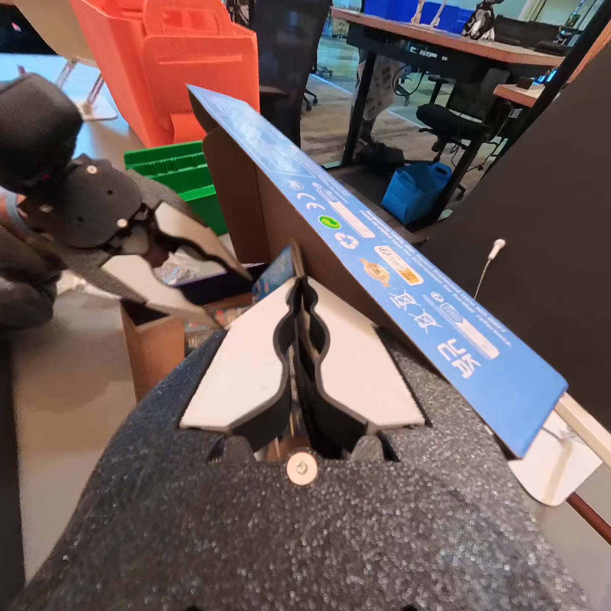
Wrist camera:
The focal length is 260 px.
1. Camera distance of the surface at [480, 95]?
190.7 cm
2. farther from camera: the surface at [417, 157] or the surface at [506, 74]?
The surface at [417, 157]
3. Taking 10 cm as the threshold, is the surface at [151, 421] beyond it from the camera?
No
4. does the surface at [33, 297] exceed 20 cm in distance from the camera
Yes
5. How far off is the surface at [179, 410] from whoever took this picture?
6.7 cm
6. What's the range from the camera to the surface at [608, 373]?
22.9 cm
